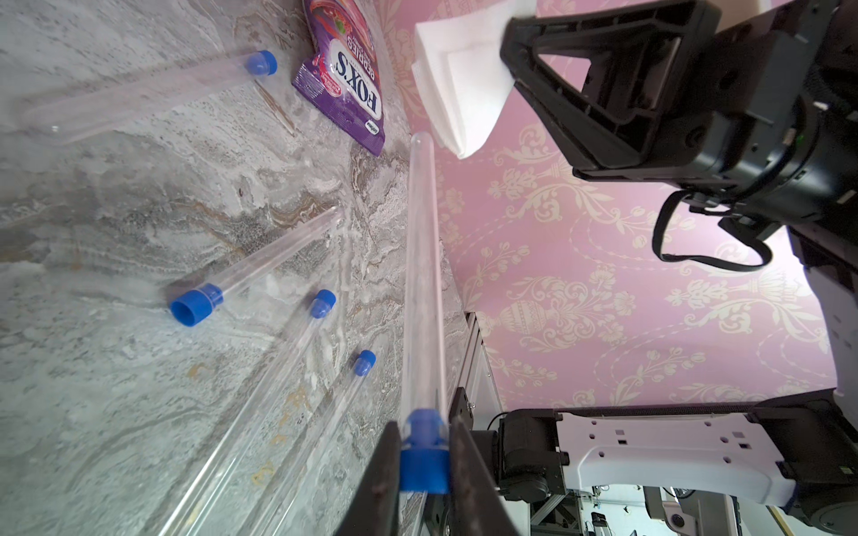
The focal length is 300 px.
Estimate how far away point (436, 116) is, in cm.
14.2
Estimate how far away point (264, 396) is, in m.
0.190
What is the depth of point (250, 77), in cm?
22.8
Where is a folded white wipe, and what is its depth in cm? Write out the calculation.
Position in the image: (460, 84)
Opposite edges: (415, 53), (513, 84)
Size in pixels = √((513 - 415)² + (84 - 53)²) = 103 px
True size ≈ 4.7 cm
Depth = focal length × true size / size in pixels = 300 × 4.7 / 103 = 13.7 cm
